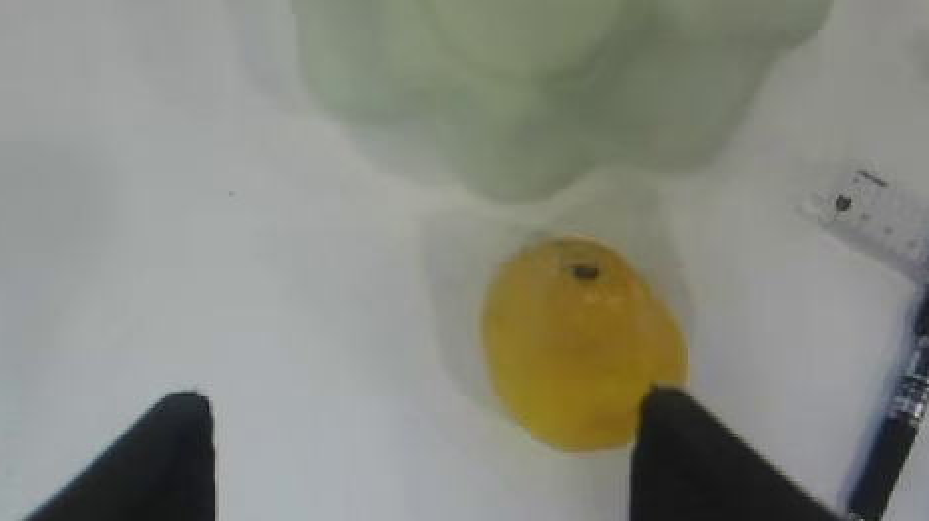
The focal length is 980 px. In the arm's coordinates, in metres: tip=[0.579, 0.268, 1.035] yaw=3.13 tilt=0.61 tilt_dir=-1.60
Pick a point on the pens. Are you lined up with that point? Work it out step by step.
Pens: pixel (924, 356)
Where the gripper would land if lowered straight down: (401, 453)
Error right in the picture ≈ 0.199 m
Error up in the picture ≈ 0.038 m
Picture right, in the arm's axes = (cos(yaw), sin(yaw)) = (cos(3.13), sin(3.13)) = (-1.000, 0.012)
Picture up, in the arm's axes = (-sin(yaw), cos(yaw)) = (-0.012, -1.000)
Move = error right · picture right + error up · picture up = 0.199 · (-1.000, 0.012) + 0.038 · (-0.012, -1.000) = (-0.199, -0.036) m
Goal = tip + move = (0.579, 0.268) + (-0.199, -0.036) = (0.380, 0.232) m
Length of the move = √((-0.199)² + (-0.036)²) = 0.202 m
Lined up (within 0.02 m)? 0.202 ≥ 0.02, so no
